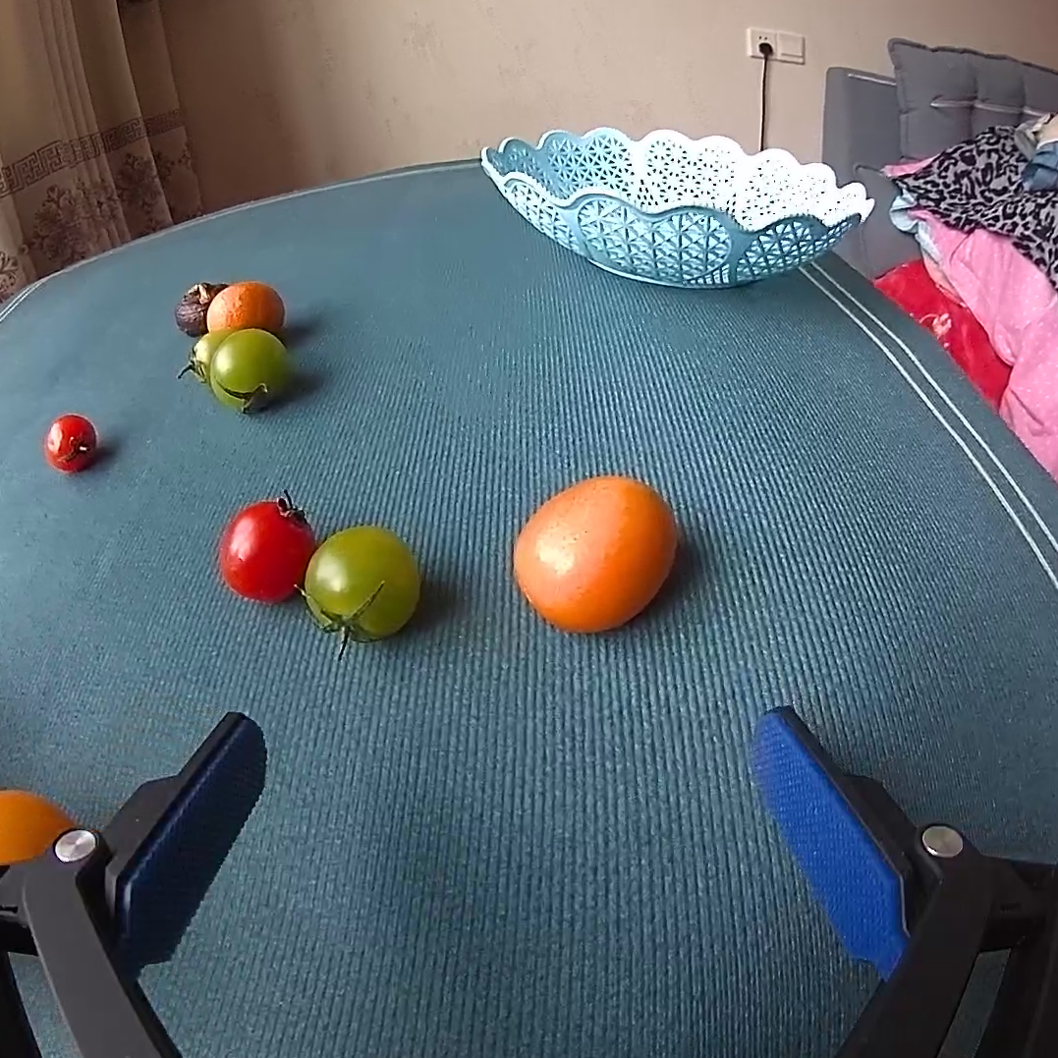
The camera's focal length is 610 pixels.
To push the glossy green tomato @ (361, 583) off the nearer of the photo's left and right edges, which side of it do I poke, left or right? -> Right.
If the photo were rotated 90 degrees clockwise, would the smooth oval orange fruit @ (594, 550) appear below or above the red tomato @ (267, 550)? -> Below.
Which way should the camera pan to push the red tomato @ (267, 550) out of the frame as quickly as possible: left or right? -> Right.
